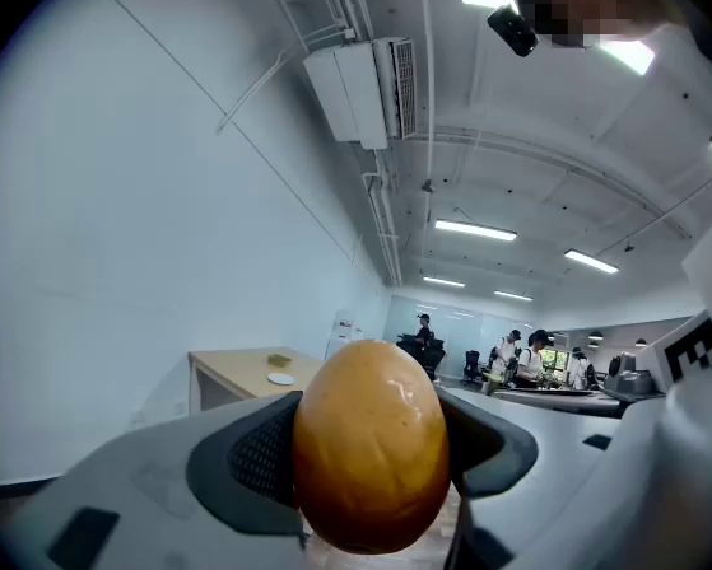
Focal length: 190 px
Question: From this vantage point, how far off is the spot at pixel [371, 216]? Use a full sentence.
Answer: The estimated depth of the spot at pixel [371, 216] from the camera is 3577 mm.

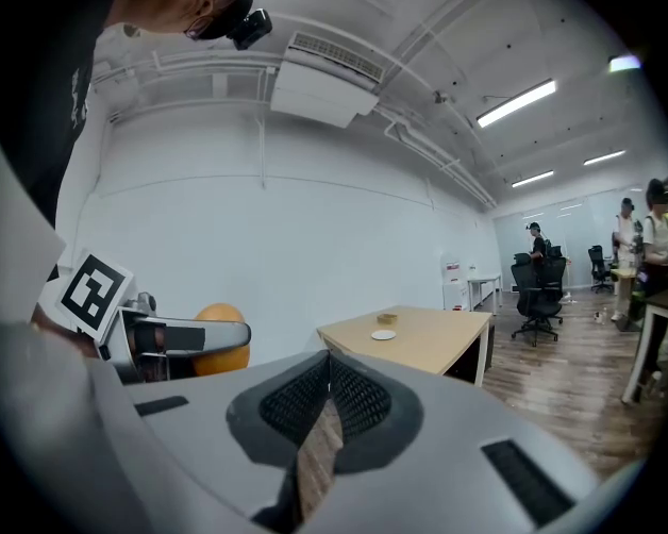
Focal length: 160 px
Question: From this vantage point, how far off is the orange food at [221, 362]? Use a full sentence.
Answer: The estimated depth of the orange food at [221, 362] from the camera is 111 mm.

